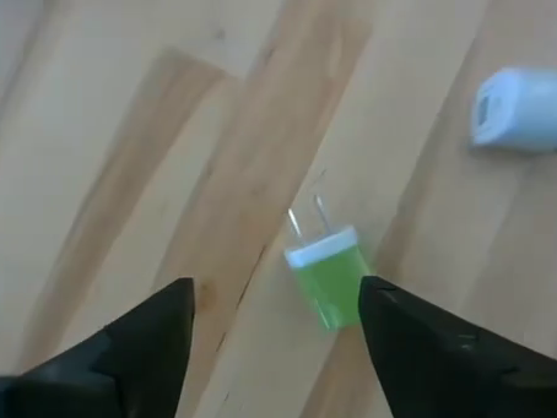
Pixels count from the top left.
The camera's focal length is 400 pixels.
### If the image is revealed gradually from the bottom up, which of the white-and-black charger at pixel (534, 108) or the green plug at pixel (329, 280) appears first?
The green plug

### Copying the photo's arrangement of the white-and-black charger at pixel (534, 108) and the green plug at pixel (329, 280) onto a shelf, which side would the green plug at pixel (329, 280) occupy, right or left?
Left

### Counting pixel columns from the left edge, does the white-and-black charger at pixel (534, 108) sit in a higher-numbered column than the green plug at pixel (329, 280)?
Yes

